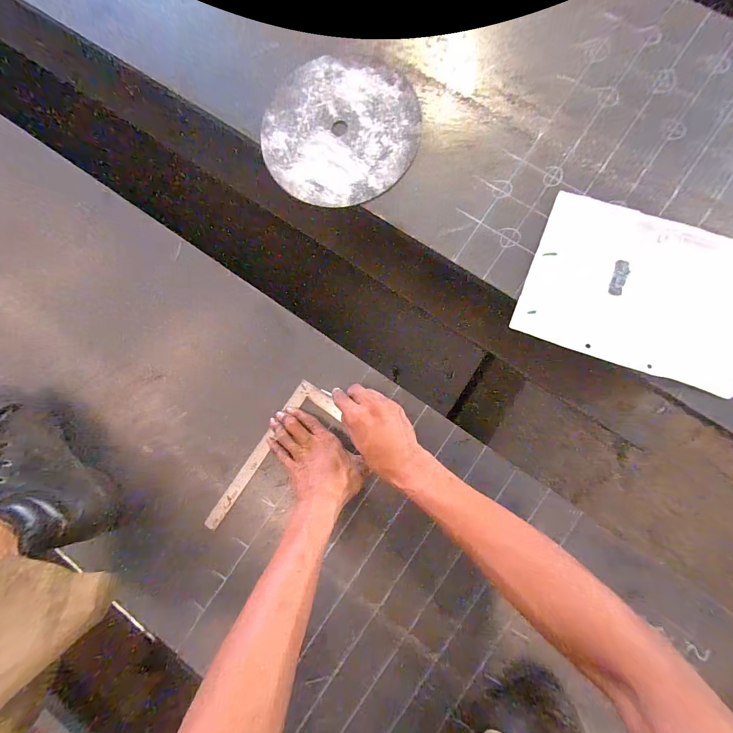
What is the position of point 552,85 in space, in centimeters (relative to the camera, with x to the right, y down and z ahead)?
(26.8, -40.4, 48.2)

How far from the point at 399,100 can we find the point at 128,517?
0.755m

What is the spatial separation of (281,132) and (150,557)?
2.275 ft

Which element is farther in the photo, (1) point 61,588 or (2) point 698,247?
(2) point 698,247

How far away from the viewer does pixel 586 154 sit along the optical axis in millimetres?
464

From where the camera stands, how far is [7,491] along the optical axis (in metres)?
0.414

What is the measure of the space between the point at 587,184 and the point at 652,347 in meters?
0.240

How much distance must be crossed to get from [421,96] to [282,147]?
22.4 centimetres

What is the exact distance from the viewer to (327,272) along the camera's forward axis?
1.681ft

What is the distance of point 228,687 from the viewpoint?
0.242 metres

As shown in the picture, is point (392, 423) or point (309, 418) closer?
point (392, 423)

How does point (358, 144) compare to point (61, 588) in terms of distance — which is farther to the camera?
point (358, 144)

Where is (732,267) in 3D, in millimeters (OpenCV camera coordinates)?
(463, -126, 424)

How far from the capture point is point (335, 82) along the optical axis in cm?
52.1

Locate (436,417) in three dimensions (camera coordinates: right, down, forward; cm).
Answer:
(10.1, 7.4, 48.5)

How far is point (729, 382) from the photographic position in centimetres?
43.0

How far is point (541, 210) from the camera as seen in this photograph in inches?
18.84

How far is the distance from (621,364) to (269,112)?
0.642 m

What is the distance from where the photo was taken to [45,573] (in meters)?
0.385

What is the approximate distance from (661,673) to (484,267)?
17.45 inches

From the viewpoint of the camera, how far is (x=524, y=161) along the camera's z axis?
0.480 metres
